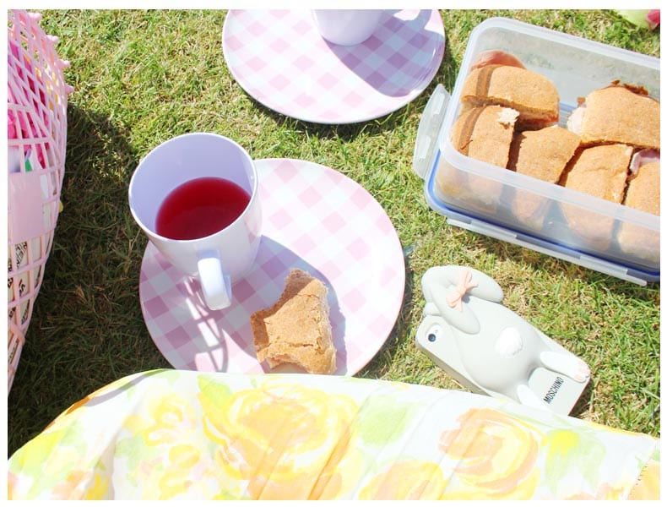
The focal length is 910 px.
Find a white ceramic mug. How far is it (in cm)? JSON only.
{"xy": [212, 248], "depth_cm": 56.0}
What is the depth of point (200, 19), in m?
0.778
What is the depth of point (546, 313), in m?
0.679
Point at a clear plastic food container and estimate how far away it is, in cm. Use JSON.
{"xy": [507, 188], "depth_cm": 64.7}
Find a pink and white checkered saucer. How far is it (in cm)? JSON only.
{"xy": [289, 240], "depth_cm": 65.4}
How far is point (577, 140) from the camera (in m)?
0.651
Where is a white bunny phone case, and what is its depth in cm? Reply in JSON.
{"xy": [495, 343], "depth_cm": 63.8}
